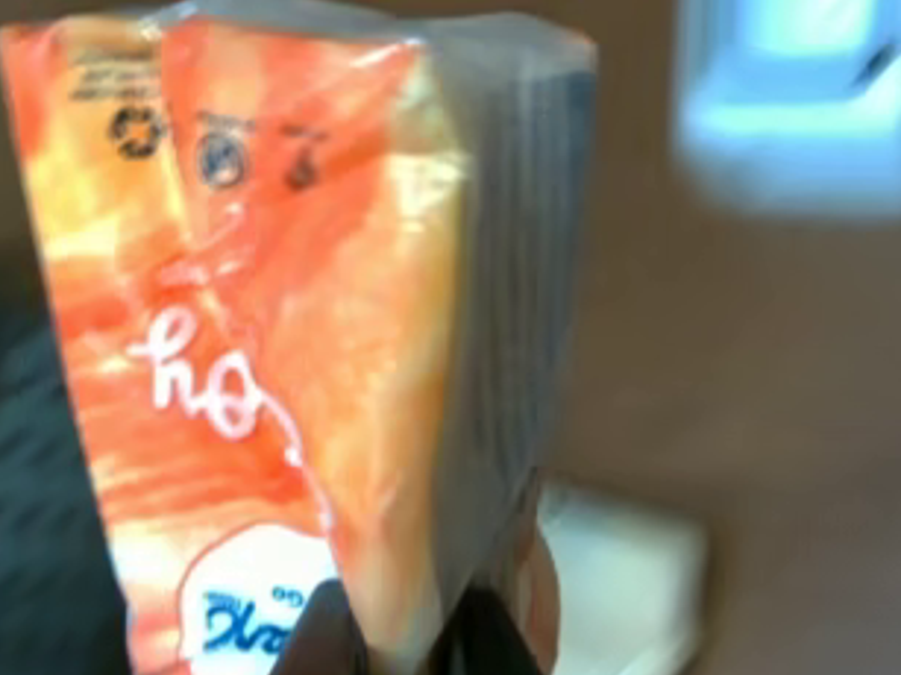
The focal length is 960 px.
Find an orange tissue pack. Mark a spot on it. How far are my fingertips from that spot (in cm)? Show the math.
Where the fingertips would meet: at (432, 636), depth ≈ 9.5 cm
Orange tissue pack: at (303, 159), depth ≈ 7.4 cm
Ahead = object depth - fingertip depth = 7.4 - 9.5 = -2.1 cm
Right of the fingertips ≈ -1.0 cm
Down from the fingertips ≈ -4.5 cm
Total distance = sqrt(ahead^2 + right^2 + down^2) = sqrt((-2.1)^2 + (-1.0)^2 + (-4.5)^2) = 5.1 cm
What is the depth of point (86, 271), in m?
0.088
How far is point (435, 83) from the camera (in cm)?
7.0
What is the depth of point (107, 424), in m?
0.092
